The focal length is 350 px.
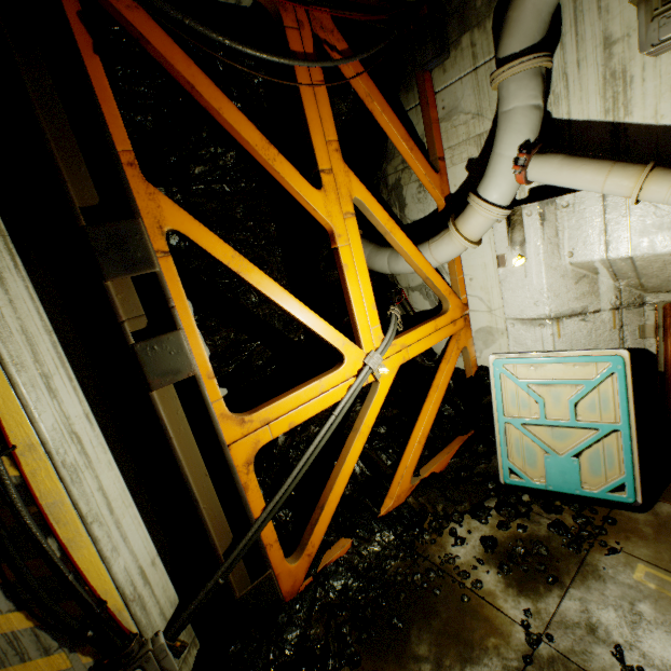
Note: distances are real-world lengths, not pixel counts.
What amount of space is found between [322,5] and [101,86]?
278 centimetres

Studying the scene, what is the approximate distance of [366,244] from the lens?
248 inches

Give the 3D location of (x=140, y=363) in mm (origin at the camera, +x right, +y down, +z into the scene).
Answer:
(-1753, 247, 3103)

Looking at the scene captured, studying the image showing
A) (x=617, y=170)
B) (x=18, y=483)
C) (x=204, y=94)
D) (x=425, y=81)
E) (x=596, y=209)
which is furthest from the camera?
(x=425, y=81)

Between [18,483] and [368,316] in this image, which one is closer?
[18,483]

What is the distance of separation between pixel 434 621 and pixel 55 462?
411 cm

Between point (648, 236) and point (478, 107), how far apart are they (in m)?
2.83

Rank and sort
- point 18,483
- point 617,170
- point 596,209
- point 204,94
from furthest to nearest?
point 596,209 → point 617,170 → point 204,94 → point 18,483

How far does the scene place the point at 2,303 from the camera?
104 inches

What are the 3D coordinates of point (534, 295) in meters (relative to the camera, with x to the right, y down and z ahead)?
(2.78, -0.57, 4.84)

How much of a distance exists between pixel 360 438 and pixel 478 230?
11.0 feet

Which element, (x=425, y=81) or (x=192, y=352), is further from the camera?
(x=425, y=81)

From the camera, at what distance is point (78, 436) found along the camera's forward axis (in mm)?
3020

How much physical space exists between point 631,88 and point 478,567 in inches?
226

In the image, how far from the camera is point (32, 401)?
272 cm

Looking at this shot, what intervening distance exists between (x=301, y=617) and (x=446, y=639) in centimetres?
163

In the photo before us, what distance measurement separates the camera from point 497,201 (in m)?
4.56

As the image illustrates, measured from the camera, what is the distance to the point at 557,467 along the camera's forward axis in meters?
4.75

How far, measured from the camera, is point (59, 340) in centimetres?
304

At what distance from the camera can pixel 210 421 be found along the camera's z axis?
3525mm

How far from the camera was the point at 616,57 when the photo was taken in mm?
3737

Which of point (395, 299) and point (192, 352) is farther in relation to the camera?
point (395, 299)

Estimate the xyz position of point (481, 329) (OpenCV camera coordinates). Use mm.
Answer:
(2606, -108, 6159)
